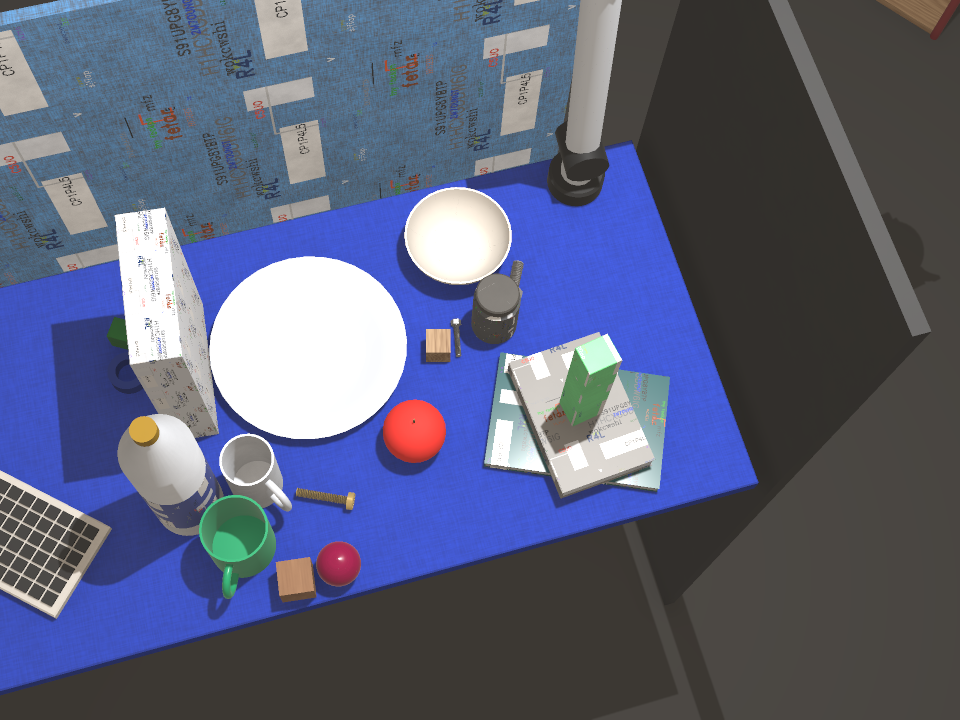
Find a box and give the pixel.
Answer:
(590, 379)

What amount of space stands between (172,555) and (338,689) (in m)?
0.884

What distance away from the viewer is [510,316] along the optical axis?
174.3 cm

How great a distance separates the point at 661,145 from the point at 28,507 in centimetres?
99.0

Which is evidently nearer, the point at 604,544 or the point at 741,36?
the point at 741,36

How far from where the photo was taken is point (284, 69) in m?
1.982

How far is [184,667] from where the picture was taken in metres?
2.497

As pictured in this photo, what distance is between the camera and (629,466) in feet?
5.656

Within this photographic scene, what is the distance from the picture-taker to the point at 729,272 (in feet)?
5.684

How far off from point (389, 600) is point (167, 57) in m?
1.156

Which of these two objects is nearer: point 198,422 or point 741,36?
point 741,36

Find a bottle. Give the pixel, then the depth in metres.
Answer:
[168,471], 1.485 metres

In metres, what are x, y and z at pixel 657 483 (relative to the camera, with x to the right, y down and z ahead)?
(0.234, 0.163, 1.746)

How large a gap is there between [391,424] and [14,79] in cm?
71.7

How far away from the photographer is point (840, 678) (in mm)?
2539

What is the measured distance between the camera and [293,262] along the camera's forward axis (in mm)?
1832

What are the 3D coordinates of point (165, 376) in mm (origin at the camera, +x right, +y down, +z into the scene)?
(-366, 19, 1540)

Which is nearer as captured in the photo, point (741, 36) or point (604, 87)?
point (741, 36)

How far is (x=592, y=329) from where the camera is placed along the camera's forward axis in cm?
183.8
